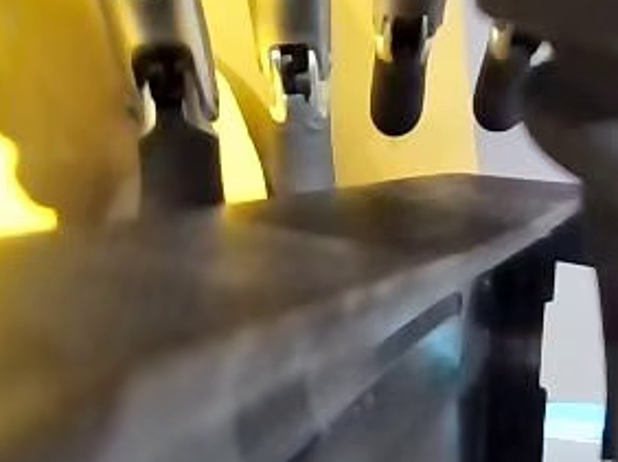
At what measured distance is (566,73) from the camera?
56 millimetres

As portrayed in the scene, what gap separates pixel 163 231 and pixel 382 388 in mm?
34

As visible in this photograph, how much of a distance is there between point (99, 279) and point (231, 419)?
0.79 inches

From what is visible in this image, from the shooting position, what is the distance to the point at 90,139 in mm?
121

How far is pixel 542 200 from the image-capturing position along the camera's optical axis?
9.8 cm

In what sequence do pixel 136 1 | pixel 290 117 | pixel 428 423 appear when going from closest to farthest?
pixel 428 423 → pixel 136 1 → pixel 290 117

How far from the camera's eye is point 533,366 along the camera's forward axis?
0.107 meters

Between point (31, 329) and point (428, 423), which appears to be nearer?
point (31, 329)

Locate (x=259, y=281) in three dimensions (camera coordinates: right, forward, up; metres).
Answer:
(-0.005, 0.071, -0.005)

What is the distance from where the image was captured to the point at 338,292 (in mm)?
69

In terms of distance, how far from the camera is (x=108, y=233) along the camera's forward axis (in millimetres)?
86

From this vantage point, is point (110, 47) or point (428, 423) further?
point (110, 47)

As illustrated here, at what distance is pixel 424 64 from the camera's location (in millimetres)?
164

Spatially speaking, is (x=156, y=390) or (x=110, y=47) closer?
(x=156, y=390)

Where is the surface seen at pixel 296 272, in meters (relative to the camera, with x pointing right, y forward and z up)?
(-0.001, 0.073, -0.005)

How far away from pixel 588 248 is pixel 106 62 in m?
0.088

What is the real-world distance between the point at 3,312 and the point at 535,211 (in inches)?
2.72

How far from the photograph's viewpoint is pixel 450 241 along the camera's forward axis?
8.1 centimetres

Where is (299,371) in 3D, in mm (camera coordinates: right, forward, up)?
(-1, 67, -14)

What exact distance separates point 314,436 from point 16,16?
0.089 meters

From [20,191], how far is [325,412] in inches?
2.71

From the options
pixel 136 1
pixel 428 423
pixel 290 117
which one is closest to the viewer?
pixel 428 423

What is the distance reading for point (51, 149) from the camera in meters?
0.119
